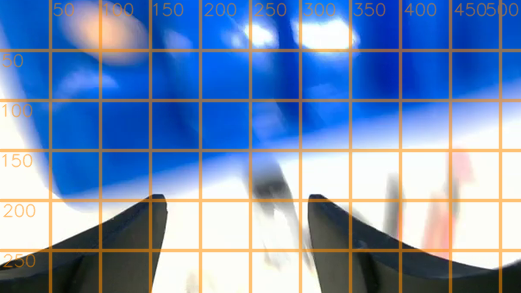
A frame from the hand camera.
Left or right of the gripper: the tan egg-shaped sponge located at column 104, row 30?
left
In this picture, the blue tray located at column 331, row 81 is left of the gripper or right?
right
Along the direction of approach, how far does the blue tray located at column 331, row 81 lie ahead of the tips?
6.0 inches
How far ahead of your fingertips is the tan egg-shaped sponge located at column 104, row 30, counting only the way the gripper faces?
6.0 inches
